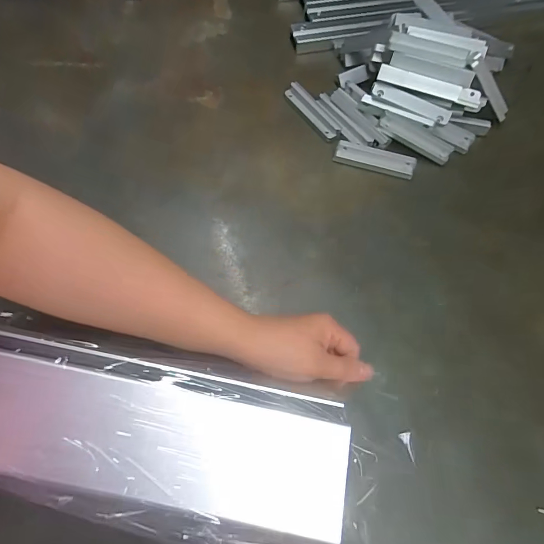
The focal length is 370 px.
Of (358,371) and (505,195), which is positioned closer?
(358,371)

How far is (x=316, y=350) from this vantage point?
0.308 m

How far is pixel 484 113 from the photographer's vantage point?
0.483 meters

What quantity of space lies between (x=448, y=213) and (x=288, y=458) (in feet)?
1.116

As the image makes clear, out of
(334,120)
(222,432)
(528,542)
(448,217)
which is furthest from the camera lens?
(334,120)

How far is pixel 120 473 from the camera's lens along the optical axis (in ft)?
0.799

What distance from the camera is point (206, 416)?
0.262 m

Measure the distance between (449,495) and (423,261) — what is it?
22.7 centimetres

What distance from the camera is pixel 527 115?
512 millimetres

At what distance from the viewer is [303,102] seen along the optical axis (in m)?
0.507

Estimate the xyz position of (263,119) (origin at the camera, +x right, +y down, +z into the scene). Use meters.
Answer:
(-0.012, -0.209, 0.509)

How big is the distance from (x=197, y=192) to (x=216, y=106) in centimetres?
14.5

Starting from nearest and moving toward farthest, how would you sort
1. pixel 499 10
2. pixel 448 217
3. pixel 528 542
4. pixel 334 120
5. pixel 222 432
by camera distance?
pixel 222 432 → pixel 528 542 → pixel 448 217 → pixel 334 120 → pixel 499 10

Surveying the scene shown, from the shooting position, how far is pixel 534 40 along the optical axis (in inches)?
23.65

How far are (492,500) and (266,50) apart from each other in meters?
0.618

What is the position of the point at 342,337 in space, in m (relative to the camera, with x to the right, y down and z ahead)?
(0.061, 0.057, 0.324)

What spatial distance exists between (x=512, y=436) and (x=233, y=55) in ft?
1.923

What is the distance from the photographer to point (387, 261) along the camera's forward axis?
41.4 cm

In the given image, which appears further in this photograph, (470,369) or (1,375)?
(470,369)

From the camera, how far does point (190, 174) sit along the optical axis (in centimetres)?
47.6

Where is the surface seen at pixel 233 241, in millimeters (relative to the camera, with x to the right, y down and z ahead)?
(-44, -34, 426)

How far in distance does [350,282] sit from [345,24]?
1.345 feet

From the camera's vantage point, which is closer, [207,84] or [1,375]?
[1,375]
